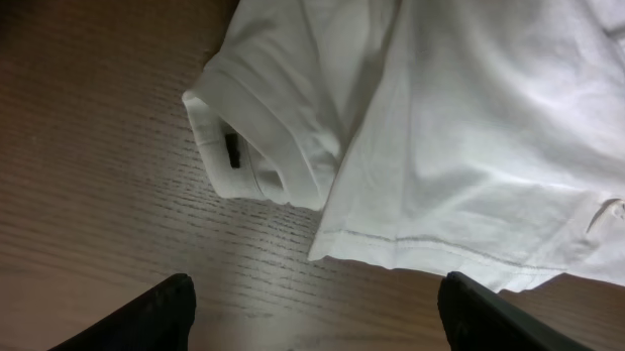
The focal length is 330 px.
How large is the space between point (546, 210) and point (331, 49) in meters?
0.156

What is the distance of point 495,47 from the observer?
149mm

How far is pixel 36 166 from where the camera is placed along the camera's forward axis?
0.535 ft

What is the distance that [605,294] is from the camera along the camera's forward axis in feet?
0.763

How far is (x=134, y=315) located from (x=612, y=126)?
227 millimetres

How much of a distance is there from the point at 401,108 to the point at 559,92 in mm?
81

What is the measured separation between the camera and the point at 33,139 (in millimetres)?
158

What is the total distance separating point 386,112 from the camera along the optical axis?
160 mm

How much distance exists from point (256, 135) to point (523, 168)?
143 mm

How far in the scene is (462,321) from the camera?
0.268ft

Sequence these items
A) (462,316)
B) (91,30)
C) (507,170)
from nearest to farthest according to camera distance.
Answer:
(462,316), (91,30), (507,170)

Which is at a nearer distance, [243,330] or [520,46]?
[520,46]

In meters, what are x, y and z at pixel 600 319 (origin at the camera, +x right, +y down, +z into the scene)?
(0.220, 0.110, 0.244)

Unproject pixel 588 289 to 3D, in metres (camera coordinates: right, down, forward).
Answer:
(0.199, 0.083, 0.230)

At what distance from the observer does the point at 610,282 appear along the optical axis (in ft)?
0.749

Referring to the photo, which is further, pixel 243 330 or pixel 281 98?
pixel 243 330

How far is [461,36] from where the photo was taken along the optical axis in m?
0.148

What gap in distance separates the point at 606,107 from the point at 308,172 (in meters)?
0.157

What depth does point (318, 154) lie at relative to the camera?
0.165 m

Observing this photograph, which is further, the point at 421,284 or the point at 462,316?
the point at 421,284

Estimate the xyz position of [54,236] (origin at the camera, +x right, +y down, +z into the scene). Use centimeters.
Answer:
(-14.1, 3.3, 18.0)

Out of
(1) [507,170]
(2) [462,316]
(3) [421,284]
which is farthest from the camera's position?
(3) [421,284]

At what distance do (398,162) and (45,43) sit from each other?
0.556ft
